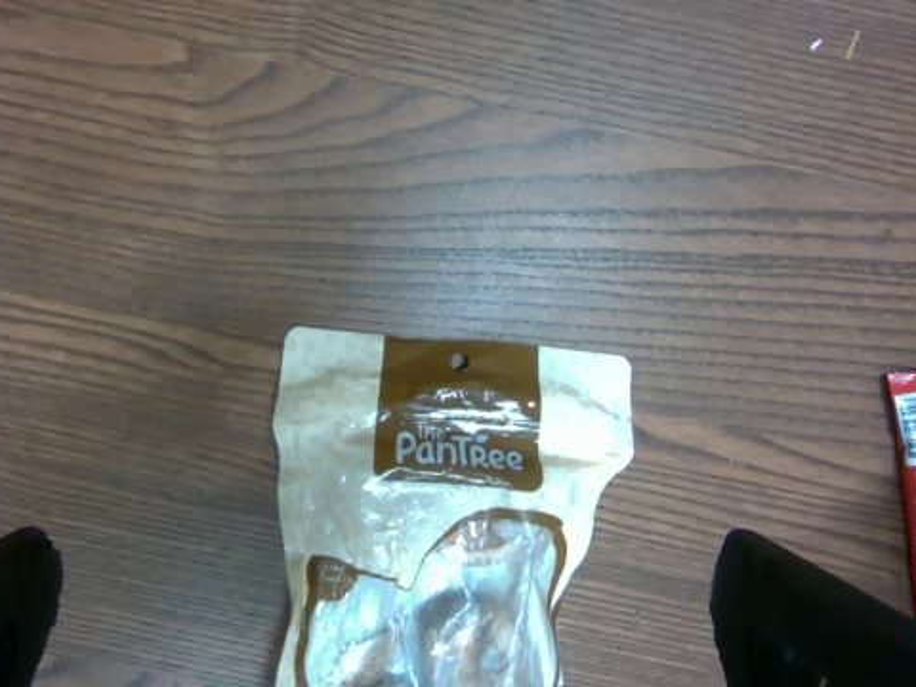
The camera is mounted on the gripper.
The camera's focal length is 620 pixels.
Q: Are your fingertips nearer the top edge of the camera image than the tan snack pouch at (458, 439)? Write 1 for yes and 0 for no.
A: 0
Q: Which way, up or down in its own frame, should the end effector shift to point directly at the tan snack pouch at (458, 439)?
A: down
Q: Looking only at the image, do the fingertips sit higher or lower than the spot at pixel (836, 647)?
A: higher
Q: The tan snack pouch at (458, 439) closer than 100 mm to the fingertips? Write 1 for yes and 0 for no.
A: 0
